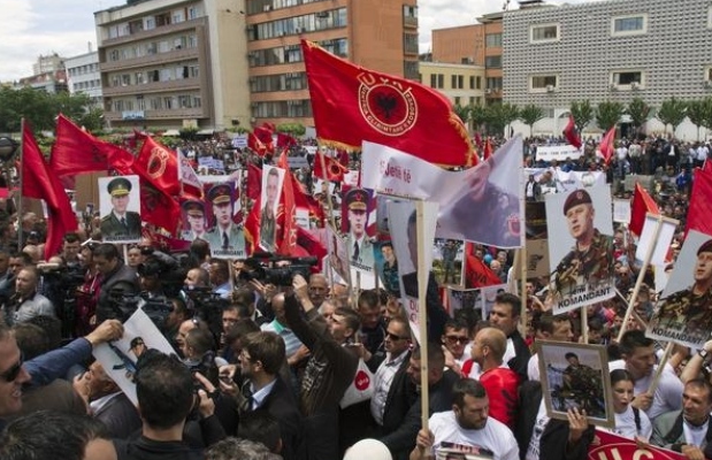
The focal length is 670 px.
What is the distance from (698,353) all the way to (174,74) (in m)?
75.2

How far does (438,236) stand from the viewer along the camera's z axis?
19.6 feet

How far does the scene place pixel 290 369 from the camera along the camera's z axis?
4476 mm

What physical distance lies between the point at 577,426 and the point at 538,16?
200 feet

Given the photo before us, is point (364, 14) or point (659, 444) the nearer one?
point (659, 444)

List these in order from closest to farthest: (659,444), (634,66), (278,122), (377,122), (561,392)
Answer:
1. (561,392)
2. (659,444)
3. (377,122)
4. (634,66)
5. (278,122)

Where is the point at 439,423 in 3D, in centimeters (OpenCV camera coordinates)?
(48, 111, 385)

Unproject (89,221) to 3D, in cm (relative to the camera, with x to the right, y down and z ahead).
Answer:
(-485, -16, 1220)

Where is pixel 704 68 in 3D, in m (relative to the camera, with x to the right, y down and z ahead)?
(26.73, -12.39, 51.14)

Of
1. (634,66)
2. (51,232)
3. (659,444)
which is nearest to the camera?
(659,444)

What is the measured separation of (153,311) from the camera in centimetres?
478

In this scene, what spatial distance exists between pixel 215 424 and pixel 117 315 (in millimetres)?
1691

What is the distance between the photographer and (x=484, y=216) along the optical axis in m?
5.74

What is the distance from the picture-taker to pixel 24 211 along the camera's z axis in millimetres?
12674

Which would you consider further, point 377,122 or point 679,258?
point 377,122

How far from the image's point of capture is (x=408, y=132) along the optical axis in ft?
21.5

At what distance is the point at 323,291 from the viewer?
23.1 feet

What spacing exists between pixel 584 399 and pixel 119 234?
661cm

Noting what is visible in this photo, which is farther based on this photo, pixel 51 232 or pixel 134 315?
pixel 51 232

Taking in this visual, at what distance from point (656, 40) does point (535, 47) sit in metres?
10.2

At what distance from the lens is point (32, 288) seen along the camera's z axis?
6.12m

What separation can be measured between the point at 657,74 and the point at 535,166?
33.7 metres

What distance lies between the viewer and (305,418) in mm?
4049
